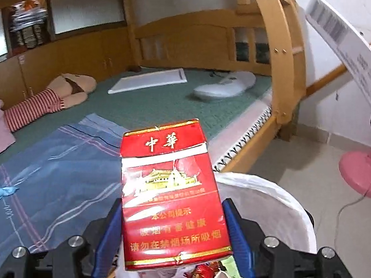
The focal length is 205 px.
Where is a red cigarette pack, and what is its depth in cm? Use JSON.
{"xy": [171, 194], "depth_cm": 11.1}
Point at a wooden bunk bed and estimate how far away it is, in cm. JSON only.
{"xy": [280, 48], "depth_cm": 59.9}
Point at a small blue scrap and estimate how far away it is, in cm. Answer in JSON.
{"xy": [1, 191], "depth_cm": 45.7}
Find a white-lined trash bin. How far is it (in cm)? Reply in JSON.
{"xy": [297, 214], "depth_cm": 25.4}
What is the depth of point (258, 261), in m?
0.069
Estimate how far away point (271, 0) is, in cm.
51.3
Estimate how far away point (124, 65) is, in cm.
181.6
